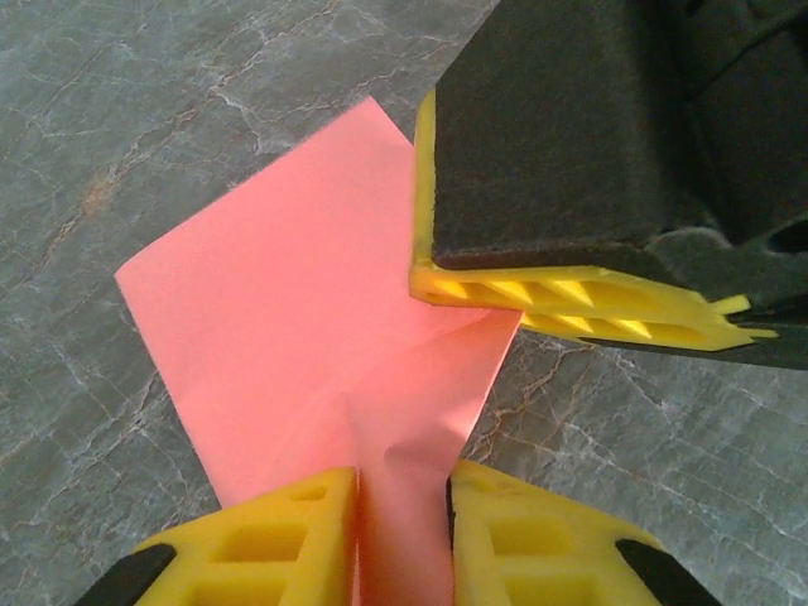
how far is the paper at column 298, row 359 away from the gripper tips
Use m. Roughly is fine.
approx. 0.06 metres
